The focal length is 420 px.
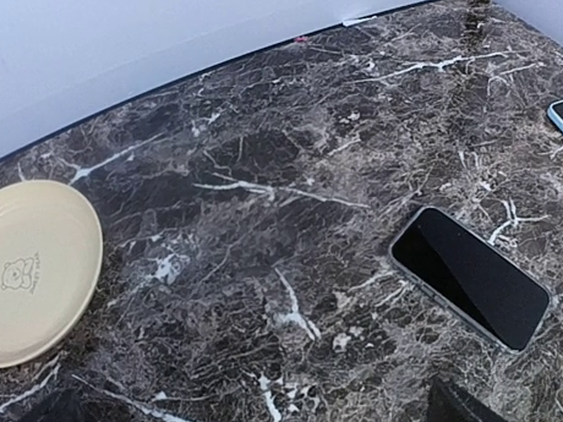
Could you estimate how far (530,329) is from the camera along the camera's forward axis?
29.9 cm

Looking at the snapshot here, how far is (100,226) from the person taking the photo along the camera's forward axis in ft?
1.244

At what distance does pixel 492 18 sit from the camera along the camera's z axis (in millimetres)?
612

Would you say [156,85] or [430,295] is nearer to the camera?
[430,295]

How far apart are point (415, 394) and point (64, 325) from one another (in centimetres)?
28.3

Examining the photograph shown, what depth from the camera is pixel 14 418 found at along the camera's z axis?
0.267m

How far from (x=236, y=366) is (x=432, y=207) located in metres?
0.221

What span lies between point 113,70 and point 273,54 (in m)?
0.213

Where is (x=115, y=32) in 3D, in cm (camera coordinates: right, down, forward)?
(-19.5, -21.3, 44.1)

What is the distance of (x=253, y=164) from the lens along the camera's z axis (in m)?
0.422

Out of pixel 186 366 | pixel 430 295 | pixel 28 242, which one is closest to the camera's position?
pixel 186 366

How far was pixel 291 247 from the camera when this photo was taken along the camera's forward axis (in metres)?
0.364

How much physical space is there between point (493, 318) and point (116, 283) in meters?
0.320

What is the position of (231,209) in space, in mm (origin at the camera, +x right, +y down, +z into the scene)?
(-46, -1, 390)

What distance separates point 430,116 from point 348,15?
0.844ft

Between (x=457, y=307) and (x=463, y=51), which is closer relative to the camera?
(x=457, y=307)

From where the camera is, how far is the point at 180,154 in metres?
0.433

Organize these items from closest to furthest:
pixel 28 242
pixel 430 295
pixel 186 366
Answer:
pixel 186 366 → pixel 430 295 → pixel 28 242

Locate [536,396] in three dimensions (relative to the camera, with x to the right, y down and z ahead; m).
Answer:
(0.208, 0.150, 0.275)

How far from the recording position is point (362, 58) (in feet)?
1.741

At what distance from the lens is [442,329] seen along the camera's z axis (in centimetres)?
31.5

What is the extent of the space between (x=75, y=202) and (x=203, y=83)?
9.02 inches

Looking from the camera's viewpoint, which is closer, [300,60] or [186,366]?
[186,366]
